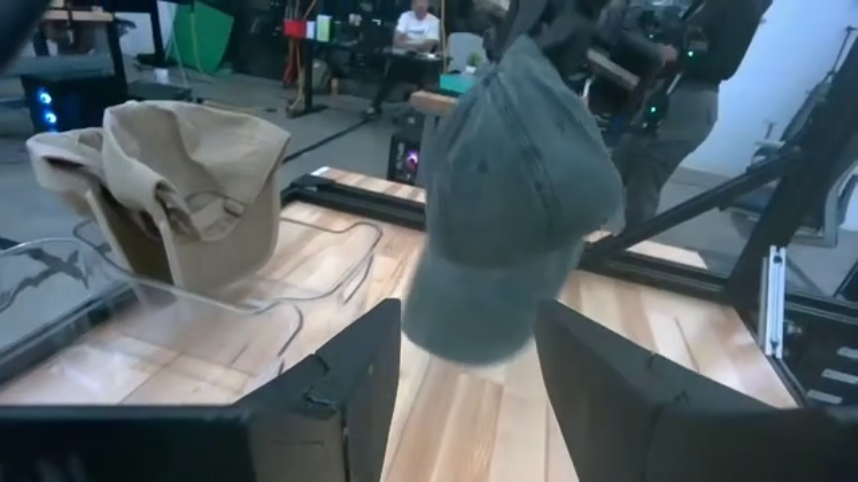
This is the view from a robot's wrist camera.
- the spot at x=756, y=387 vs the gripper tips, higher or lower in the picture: lower
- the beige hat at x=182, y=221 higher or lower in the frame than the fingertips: higher
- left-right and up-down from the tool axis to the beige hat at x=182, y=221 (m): left by 0.248; down by 0.064
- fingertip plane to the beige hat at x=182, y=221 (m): 0.296
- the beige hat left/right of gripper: left
